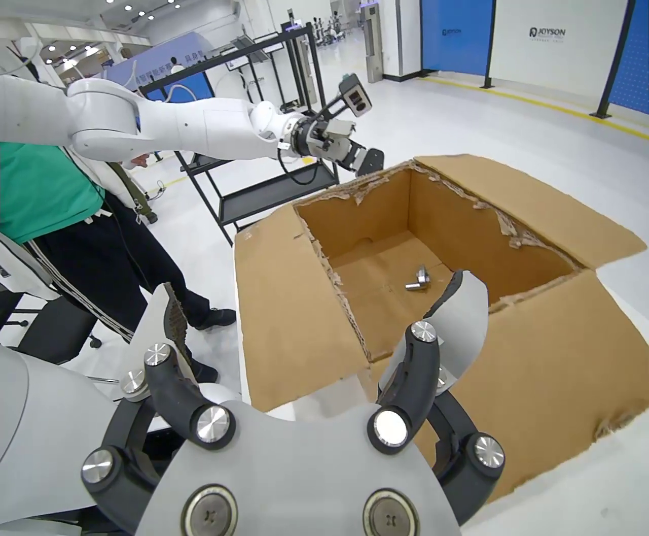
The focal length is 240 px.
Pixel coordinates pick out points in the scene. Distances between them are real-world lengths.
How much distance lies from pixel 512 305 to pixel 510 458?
0.394 ft

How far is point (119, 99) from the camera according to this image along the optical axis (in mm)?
402

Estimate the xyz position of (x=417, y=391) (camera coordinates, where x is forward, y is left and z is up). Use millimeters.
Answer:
(63, -28, -35)

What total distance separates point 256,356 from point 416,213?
15.37 inches

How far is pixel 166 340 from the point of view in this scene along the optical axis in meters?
0.08

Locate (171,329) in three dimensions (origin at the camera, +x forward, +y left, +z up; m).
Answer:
(0.089, 0.052, -0.025)

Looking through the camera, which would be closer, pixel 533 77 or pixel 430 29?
pixel 533 77

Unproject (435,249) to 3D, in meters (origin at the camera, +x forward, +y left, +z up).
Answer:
(0.458, -0.234, 0.020)

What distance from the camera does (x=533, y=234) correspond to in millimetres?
257

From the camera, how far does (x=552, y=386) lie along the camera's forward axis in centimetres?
16.6

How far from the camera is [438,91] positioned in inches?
121.66

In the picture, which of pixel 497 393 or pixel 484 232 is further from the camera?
pixel 484 232

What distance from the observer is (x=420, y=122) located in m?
2.56

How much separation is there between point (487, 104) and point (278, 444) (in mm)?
3555

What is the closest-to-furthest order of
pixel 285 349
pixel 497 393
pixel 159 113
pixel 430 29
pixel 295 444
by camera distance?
pixel 295 444 < pixel 497 393 < pixel 285 349 < pixel 159 113 < pixel 430 29

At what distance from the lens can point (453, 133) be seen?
223.4 centimetres

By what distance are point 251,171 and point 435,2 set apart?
11.299 ft

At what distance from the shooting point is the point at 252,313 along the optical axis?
290 millimetres

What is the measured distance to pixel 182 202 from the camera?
2.60 meters

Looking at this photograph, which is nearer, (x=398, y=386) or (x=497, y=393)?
(x=398, y=386)

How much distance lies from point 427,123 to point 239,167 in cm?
216.1

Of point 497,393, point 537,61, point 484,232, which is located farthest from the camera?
point 537,61
